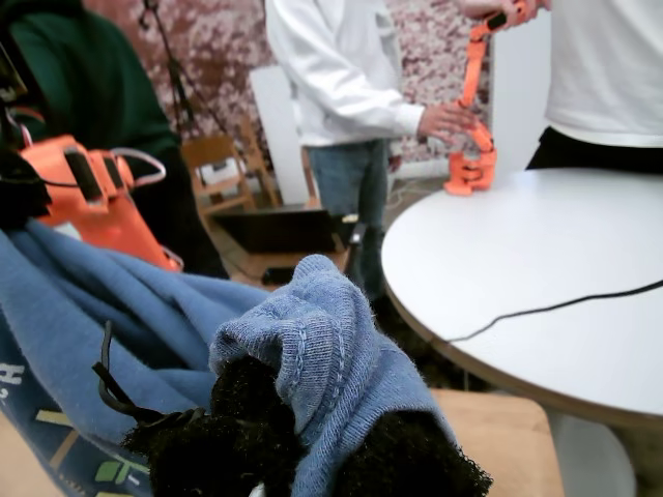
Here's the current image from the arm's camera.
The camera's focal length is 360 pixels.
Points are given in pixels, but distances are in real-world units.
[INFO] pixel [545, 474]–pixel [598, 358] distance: 15 centimeters
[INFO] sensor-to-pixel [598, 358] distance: 40 centimeters
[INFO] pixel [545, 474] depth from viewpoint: 32 centimeters
